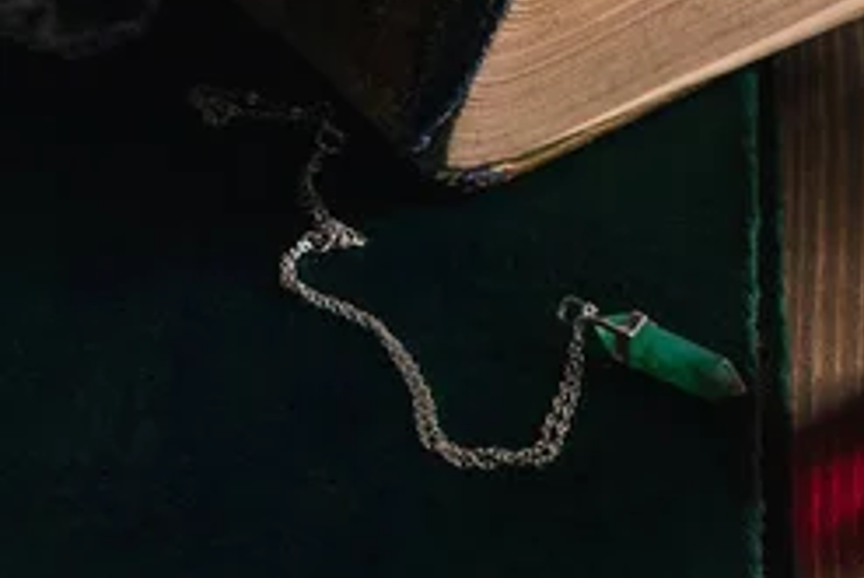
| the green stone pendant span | 0.034 m |
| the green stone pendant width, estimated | 0.010 m |
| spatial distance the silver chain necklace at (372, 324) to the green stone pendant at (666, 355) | 0.063 m |
